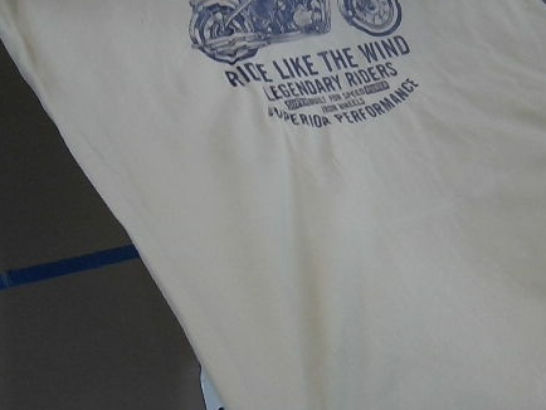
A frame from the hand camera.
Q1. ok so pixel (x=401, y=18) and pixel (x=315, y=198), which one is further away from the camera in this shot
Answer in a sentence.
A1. I'd go with pixel (x=401, y=18).

